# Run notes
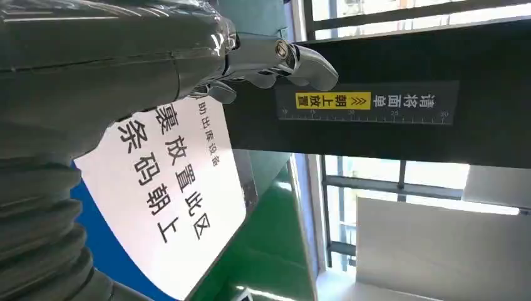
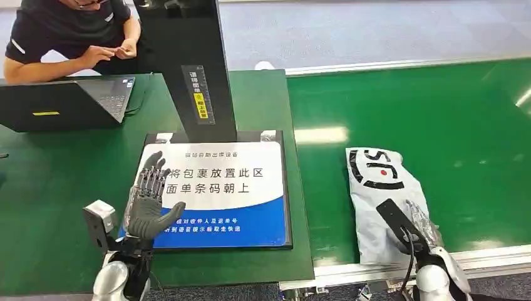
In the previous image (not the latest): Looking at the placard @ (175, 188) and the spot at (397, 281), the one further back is the spot at (397, 281).
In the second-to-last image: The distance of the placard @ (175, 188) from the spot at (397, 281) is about 196.9 centimetres.
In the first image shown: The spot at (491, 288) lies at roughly 161.1 centimetres from the camera.
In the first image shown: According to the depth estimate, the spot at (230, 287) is 45.3 centimetres from the camera.
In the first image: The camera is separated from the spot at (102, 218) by 24.3 centimetres.
